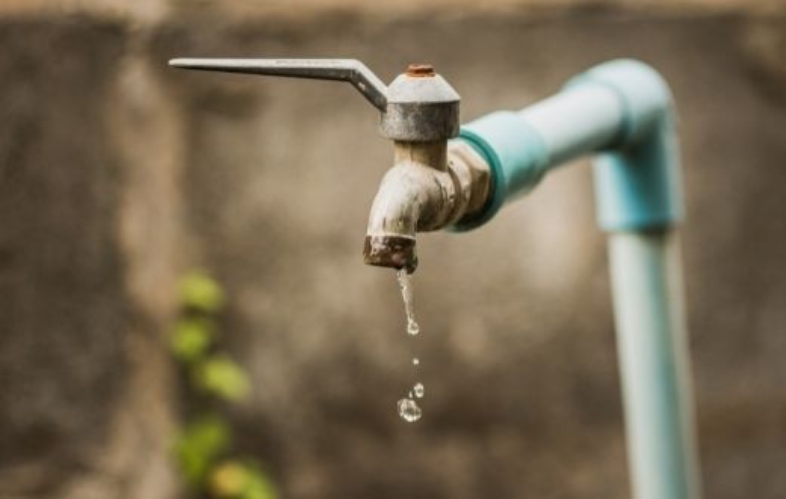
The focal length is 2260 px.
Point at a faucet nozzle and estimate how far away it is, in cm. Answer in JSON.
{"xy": [423, 198], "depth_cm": 73.2}
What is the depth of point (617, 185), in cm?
100.3
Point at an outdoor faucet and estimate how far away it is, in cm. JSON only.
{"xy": [417, 150], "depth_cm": 74.5}
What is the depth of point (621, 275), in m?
1.004
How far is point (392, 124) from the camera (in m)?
0.746
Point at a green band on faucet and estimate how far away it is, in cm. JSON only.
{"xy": [505, 159], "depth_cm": 80.0}
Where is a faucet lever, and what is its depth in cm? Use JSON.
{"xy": [301, 71], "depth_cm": 72.8}
